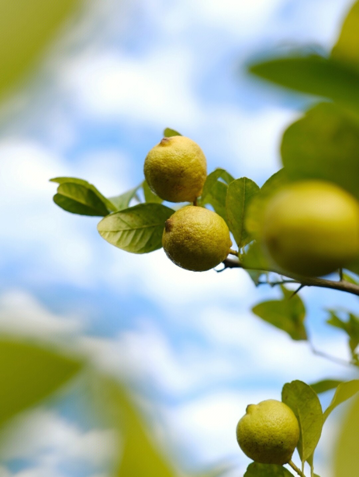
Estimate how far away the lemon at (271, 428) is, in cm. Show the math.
Edges: (268, 399), (267, 464)
True size: about 4.8 cm
Apparent size = sqrt((268 - 267)^2 + (464 - 399)^2) = 65 px
Focal length: about 910 px
Depth = focal length * true size / apparent size = 910 * 4.8 / 65 = 67.2 cm
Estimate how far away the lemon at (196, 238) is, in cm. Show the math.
Edges: (161, 242), (232, 242)
True size: about 5.0 cm
Apparent size = 232 - 161 = 71 px
Depth = focal length * true size / apparent size = 910 * 5.0 / 71 = 64.1 cm
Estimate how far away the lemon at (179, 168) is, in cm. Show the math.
Edges: (174, 135), (174, 202)
True size: about 5.0 cm
Apparent size = 202 - 135 = 67 px
Depth = focal length * true size / apparent size = 910 * 5.0 / 67 = 67.9 cm
